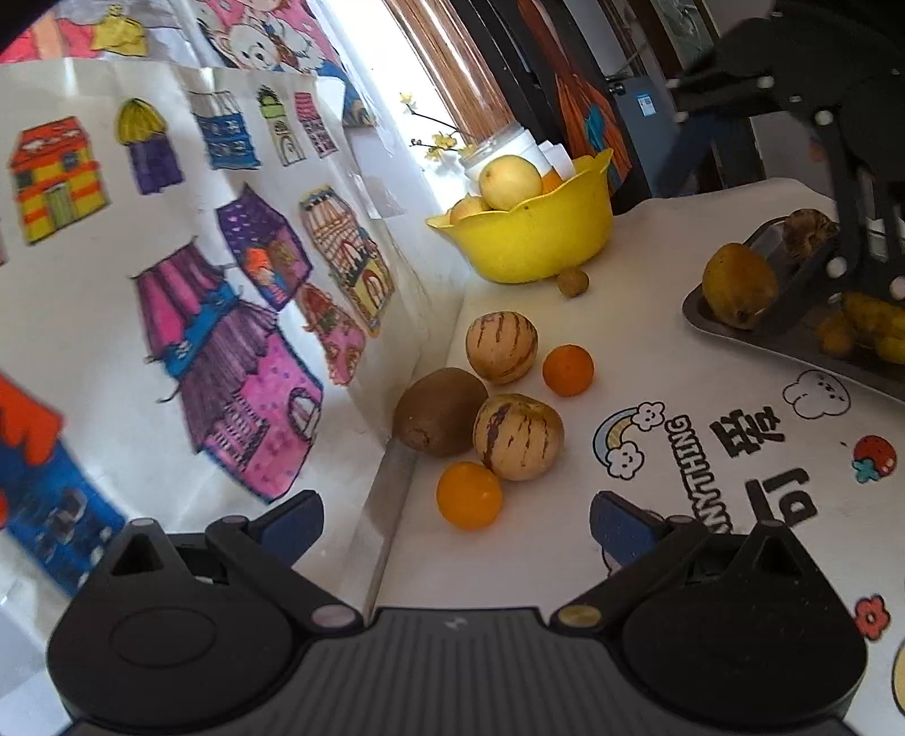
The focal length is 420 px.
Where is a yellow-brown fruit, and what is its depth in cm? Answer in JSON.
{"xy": [738, 285], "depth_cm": 20.0}
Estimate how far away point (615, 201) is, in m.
0.953
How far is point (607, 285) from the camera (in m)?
0.361
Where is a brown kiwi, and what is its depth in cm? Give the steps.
Position in the image: (440, 412)
Edges: (425, 454), (453, 367)
Size in the image = √((453 − 425)² + (454 − 367)²) = 91 px
True size ≈ 5.8 cm
Depth = focal length × true size ÷ size in the image = 420 × 5.8 ÷ 91 = 26.8 cm
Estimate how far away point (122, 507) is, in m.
0.098
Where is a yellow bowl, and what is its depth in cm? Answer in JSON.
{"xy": [538, 238], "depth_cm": 37.0}
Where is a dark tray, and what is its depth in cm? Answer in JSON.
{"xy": [736, 334], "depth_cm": 21.3}
